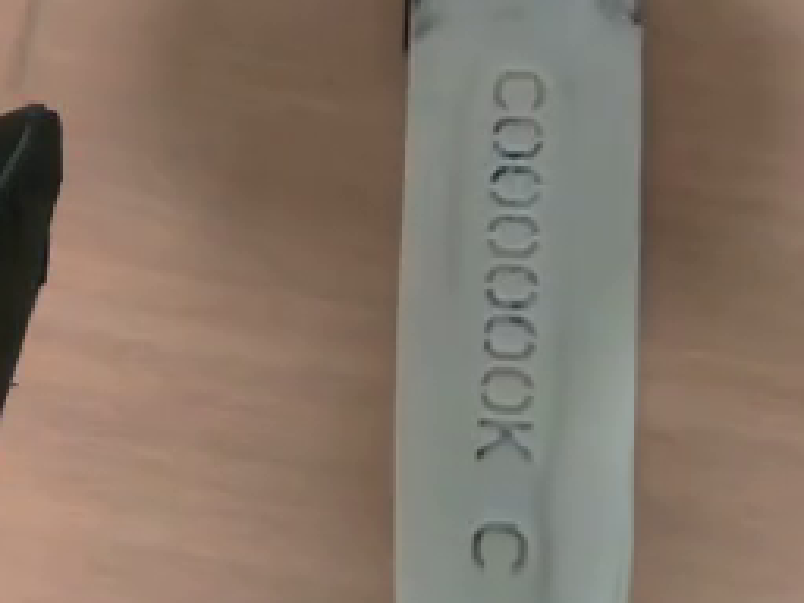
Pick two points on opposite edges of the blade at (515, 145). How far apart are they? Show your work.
Actual size: about 4.5 cm
Edges: (407, 142), (642, 149)
Size in the image = sqrt((642 - 407)^2 + (149 - 142)^2) = 235 px
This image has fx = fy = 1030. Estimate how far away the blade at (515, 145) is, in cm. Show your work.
Distance from the camera = focal length * actual size / size in the image = 1030 * 4.5 / 235 = 19.7 cm
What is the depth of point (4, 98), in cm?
23.0
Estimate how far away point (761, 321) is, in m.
0.203
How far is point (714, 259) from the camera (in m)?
0.207
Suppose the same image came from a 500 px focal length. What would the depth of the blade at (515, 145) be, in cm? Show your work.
Distance from the camera = focal length * actual size / size in the image = 500 * 4.5 / 235 = 9.6 cm
